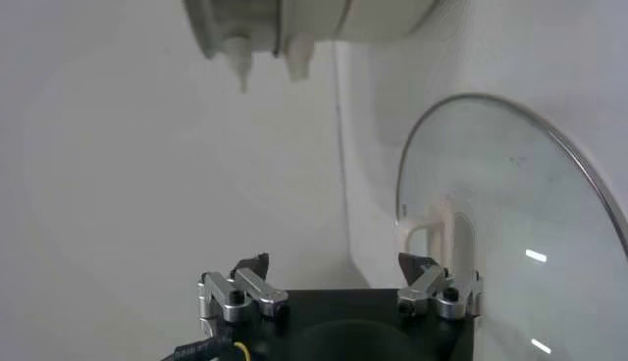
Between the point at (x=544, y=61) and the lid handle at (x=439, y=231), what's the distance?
Approximately 159 millimetres.
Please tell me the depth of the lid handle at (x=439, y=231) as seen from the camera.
Looks like 302 millimetres.
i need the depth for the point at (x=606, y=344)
191 millimetres, roughly.
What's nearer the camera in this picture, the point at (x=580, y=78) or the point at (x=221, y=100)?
It looks like the point at (x=580, y=78) is nearer.
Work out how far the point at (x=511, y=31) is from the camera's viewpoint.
The camera is 228 millimetres from the point at (x=511, y=31).
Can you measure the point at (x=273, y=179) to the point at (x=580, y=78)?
Best guess: 550 millimetres.
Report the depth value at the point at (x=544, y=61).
207 millimetres.
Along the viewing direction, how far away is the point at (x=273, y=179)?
Its depth is about 677 millimetres.
